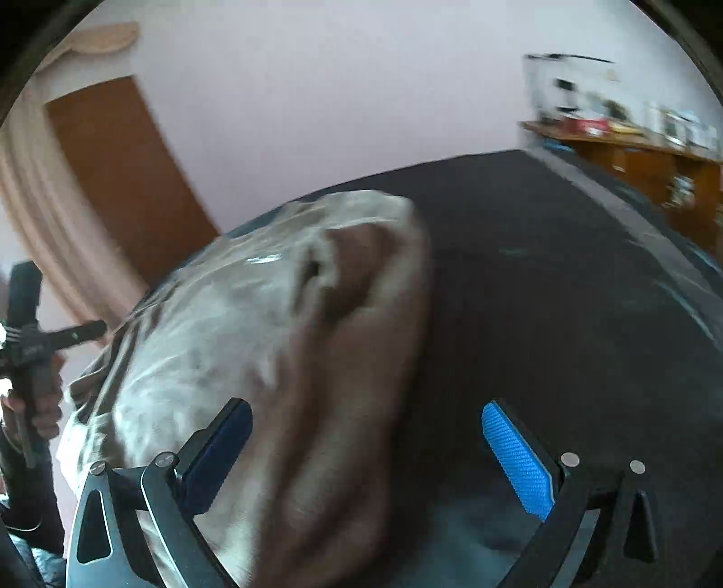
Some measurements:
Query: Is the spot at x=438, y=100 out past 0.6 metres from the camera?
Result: Yep.
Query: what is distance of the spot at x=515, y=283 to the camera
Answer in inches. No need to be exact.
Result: 8 inches.
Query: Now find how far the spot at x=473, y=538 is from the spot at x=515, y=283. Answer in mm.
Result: 177 millimetres.
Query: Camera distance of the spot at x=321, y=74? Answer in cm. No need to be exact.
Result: 101 centimetres.
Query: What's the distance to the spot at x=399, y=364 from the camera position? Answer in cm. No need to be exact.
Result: 16 centimetres.
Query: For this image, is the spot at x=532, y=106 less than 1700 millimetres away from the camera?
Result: Yep.
